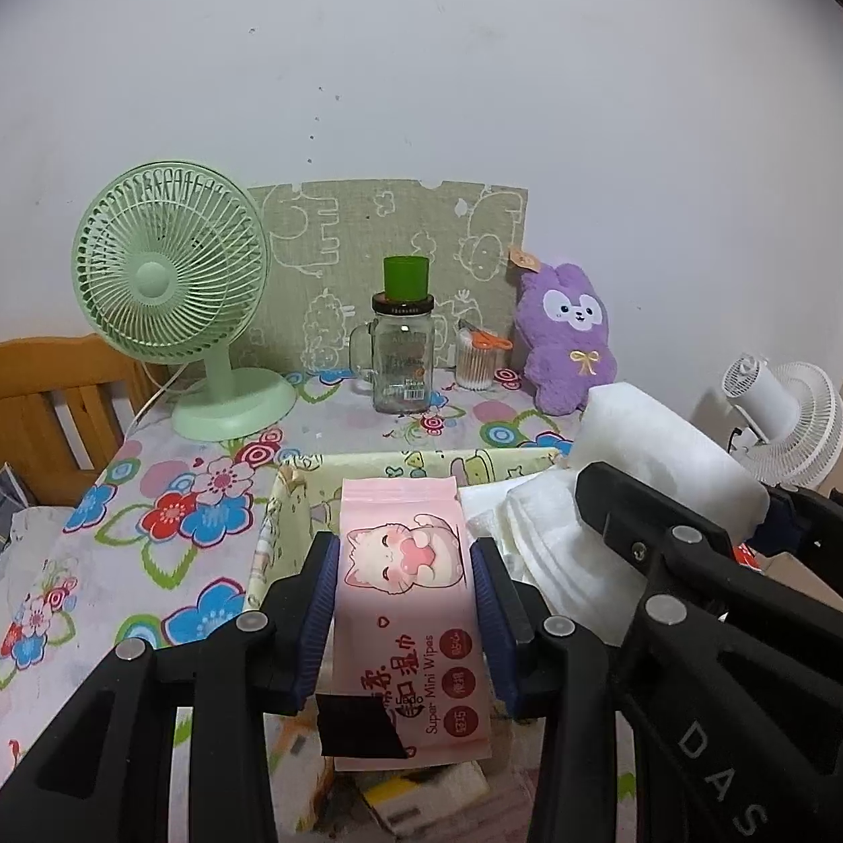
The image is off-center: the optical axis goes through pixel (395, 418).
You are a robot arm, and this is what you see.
Input: Determine the vector, in centimetres, from the camera's origin to the purple plush, with components along x right, y down, z forward.
Output: (20.6, -15.7, 49.8)
Input: how far is the pink wipes pack from the camera along each axis (x right, y down, z forward)? give three numbers in centimetres.
Output: (0.1, 5.1, 10.0)
Input: Report x, y, z in centimetres for the green lid, relative to the camera, with axes x right, y down, z forward.
Output: (0.1, -18.2, 43.0)
Input: Output the position of the green fan relative to the camera: x, y, z in centimetres, axes x right, y down, z forward.
Output: (-20.7, -16.2, 30.5)
